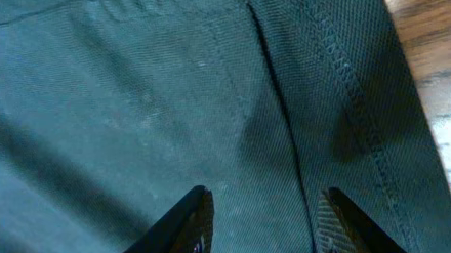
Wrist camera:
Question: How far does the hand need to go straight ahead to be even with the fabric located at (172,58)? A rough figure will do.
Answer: Around 1 inch.

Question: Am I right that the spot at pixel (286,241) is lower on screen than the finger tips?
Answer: Yes.

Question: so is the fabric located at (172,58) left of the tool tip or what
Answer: Yes.

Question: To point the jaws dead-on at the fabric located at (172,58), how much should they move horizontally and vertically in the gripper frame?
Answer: You'd move 1.2 inches to the left and 1.3 inches up.

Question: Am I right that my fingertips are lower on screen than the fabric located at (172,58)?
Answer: Yes.

